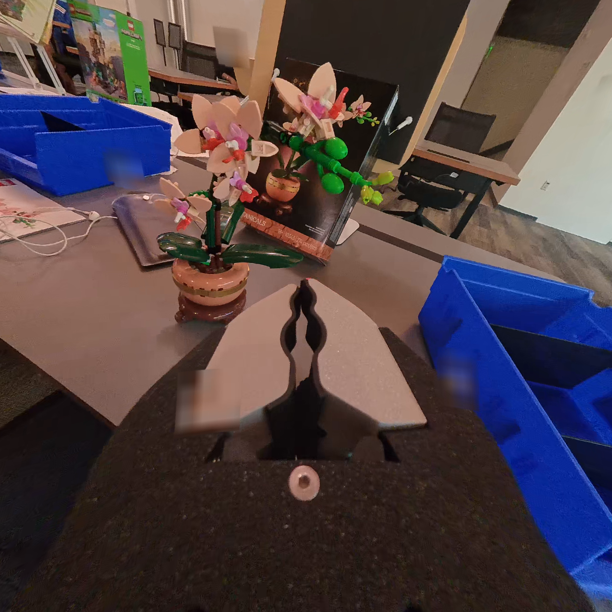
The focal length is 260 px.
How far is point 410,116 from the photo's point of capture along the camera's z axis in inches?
16.25

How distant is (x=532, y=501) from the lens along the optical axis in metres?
0.17

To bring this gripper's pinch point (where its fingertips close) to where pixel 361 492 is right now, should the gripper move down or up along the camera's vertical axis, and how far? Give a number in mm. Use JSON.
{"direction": "down", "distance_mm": 46}

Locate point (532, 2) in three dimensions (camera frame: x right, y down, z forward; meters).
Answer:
(3.530, -4.731, 3.997)

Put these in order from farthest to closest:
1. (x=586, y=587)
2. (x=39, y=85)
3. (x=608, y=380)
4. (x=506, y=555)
(x=39, y=85), (x=608, y=380), (x=586, y=587), (x=506, y=555)

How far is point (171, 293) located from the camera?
339mm

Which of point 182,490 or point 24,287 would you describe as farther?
point 24,287

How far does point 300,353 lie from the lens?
1.012 ft

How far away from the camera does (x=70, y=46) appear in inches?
113.85

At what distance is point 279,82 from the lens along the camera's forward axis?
0.13 m

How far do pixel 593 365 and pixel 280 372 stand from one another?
41.5 centimetres

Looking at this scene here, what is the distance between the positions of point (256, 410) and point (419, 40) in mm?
553

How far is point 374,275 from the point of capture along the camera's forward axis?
1.561 feet

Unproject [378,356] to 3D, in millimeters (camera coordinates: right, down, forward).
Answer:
(23, 16, 82)

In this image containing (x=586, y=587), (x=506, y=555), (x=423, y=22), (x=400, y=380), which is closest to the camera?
(x=506, y=555)

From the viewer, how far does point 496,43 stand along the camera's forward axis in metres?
4.38

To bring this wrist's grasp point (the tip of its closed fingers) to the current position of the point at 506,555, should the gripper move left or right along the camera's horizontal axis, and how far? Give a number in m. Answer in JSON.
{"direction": "right", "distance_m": 0.033}

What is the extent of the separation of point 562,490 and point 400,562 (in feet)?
0.64

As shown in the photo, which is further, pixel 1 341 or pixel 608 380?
pixel 608 380

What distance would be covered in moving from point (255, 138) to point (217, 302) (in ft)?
0.57

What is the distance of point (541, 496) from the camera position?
0.17 metres

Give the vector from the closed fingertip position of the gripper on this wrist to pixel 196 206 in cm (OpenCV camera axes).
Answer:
(-8.8, -7.1, 6.7)

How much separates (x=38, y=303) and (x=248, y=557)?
382 mm

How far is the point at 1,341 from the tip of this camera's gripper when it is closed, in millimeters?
319

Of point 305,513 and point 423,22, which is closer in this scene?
point 305,513

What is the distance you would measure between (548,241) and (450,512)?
447.4cm

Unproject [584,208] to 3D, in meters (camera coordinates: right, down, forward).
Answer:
(3.804, -1.325, 3.504)
